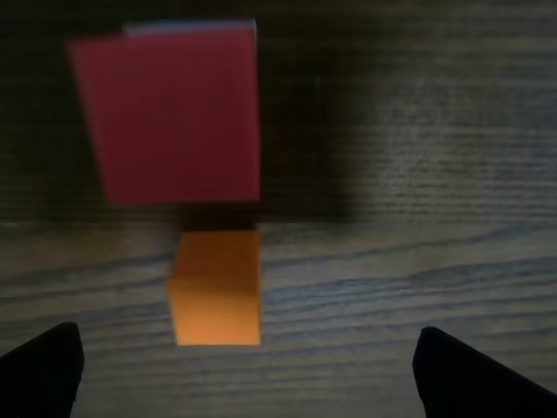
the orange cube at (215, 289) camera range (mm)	102
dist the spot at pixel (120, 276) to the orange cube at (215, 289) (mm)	49
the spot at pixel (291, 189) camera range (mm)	118
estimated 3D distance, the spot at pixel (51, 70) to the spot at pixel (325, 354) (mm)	137
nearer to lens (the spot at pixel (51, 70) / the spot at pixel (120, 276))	spot at pixel (51, 70)
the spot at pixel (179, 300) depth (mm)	103
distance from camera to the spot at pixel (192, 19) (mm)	95
